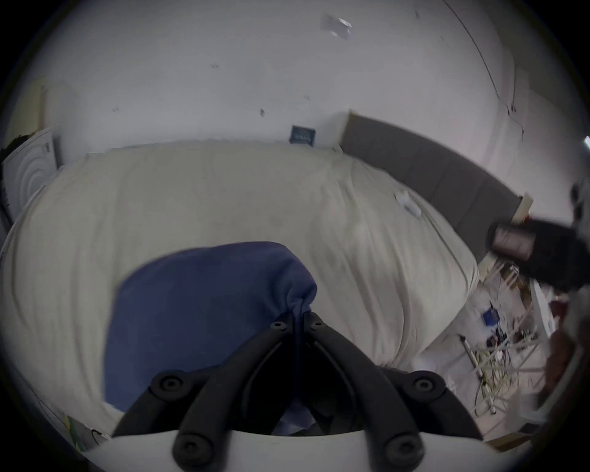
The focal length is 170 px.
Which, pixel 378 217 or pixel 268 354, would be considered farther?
pixel 378 217

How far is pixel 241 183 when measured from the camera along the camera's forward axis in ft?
1.40

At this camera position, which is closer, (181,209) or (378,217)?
(181,209)

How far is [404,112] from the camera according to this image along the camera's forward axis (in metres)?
1.15

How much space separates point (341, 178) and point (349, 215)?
242mm

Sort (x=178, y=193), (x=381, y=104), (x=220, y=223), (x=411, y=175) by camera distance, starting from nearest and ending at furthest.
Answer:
(x=220, y=223) < (x=178, y=193) < (x=411, y=175) < (x=381, y=104)

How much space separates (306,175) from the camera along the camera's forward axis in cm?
55.5

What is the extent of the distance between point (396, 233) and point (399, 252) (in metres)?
0.07

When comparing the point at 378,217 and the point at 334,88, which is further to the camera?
the point at 334,88

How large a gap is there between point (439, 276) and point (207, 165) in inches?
28.52

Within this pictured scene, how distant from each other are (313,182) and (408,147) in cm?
55.0

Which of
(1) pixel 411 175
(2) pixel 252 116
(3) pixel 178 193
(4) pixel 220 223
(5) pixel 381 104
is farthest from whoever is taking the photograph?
(5) pixel 381 104

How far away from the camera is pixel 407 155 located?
652 millimetres

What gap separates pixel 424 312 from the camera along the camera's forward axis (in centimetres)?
24.6

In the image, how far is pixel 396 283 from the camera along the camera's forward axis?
0.939ft

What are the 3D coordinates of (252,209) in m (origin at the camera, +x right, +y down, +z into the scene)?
(-0.089, -0.056, 0.352)

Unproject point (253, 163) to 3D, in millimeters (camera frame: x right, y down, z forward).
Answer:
(-141, -247, 552)

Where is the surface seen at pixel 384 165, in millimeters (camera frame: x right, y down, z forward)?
(463, -370, 785)

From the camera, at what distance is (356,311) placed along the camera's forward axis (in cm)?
23.1

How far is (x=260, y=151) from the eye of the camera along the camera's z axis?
27.73 inches

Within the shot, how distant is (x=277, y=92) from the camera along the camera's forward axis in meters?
0.84

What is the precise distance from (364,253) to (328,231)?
8.4 cm

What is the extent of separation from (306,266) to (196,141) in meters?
0.87
